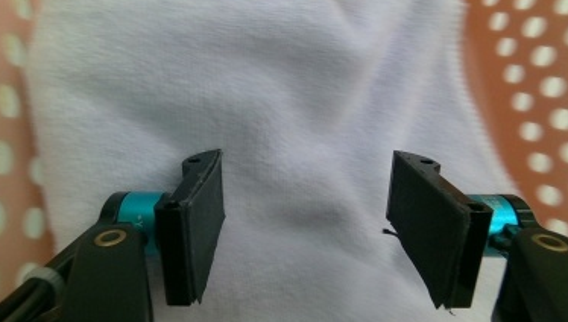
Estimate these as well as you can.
What's the depth of the spot at pixel (413, 120) in this frame?
=> 180 mm
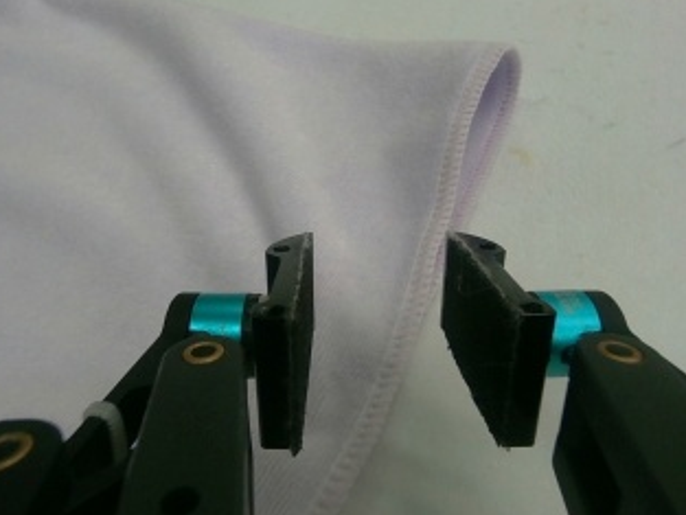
What's the depth of the spot at pixel (16, 327) in this frame?
=> 154 mm
